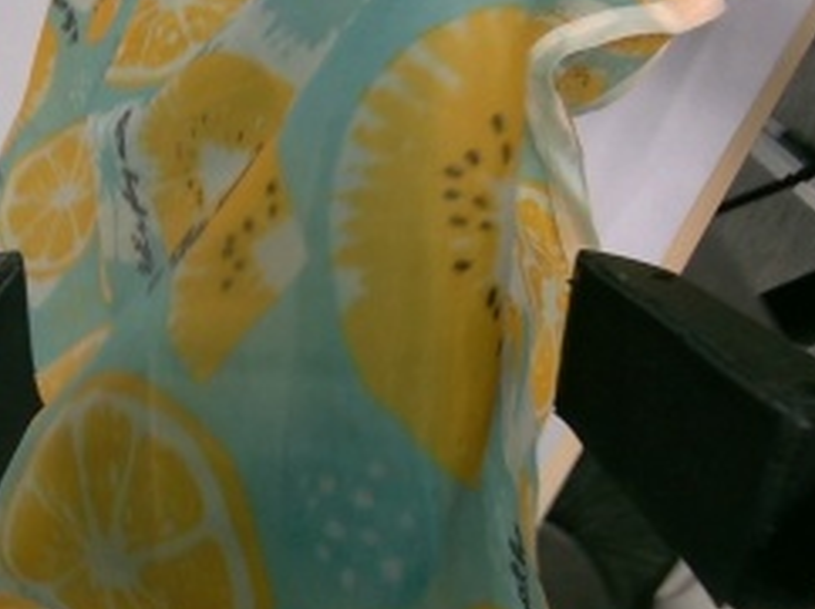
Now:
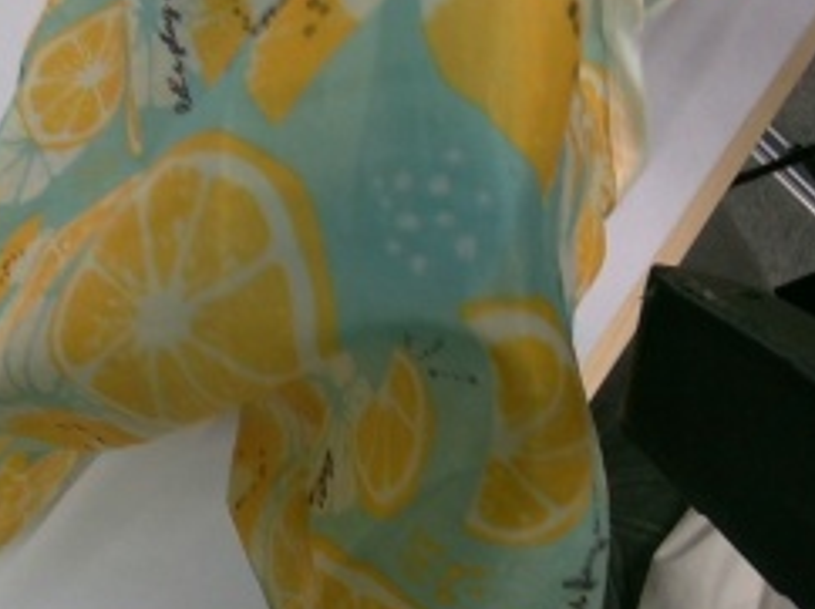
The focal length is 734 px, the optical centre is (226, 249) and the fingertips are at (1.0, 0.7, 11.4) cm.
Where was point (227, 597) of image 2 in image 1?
out of view
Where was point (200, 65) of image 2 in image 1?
[160, 228]
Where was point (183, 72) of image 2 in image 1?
[145, 231]
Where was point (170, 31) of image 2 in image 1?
[130, 190]
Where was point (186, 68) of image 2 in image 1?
[148, 229]
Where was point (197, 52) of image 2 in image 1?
[156, 214]
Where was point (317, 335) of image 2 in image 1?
out of view
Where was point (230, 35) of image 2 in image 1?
[185, 205]
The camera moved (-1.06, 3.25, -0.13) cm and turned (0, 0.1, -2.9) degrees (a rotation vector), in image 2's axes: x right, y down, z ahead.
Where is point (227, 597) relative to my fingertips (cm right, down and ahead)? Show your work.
In image 1: out of view, so can't triangulate
Depth ≈ 29.9 cm
Right of the camera = (x − centre x) × depth / focal length = (227 − 226) × 29.9 / 734 = 0.0 cm
Down from the camera = (y − centre y) × depth / focal length = (597 − 249) × 29.9 / 734 = 14.2 cm
From the fingertips = (right, down, depth) − fingertips = (0.0, 14.2, 29.9) − (1.0, 0.7, 11.4) = (-1.0, 13.5, 18.5) cm
Is that point where the fingertips would close? no
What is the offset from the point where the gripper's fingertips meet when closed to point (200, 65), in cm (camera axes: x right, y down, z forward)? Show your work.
In image 1: (160, 228)
Lens distortion: small
With the camera's turn undone = (160, 228) rotated by (0, -0.1, 2.9) degrees = (160, 225)
Parallax in y = 225 − 65 = 160 px
Pixels from centre = 225 − 249 = -24 px
Depth = (focal length × move down − pixels from centre × move ahead) / parallax = (734 × 3.25 − (-24) × (-0.13)) / 160 = (2385.5 − 3.12) / 160 = 2382.38 / 160 = 14.9 cm
Right of the camera = (x − centre x) × depth / focal length = (200 − 226) × 14.9 / 734 = -0.5 cm
Down from the camera = (y − centre y) × depth / focal length = (65 − 249) × 14.9 / 734 = -3.7 cm
From the fingertips = (right, down, depth) − fingertips = (-0.5, -3.7, 14.9) − (1.0, 0.7, 11.4) = (-1.5, -4.4, 3.5) cm
Is that point where the fingertips would close? no
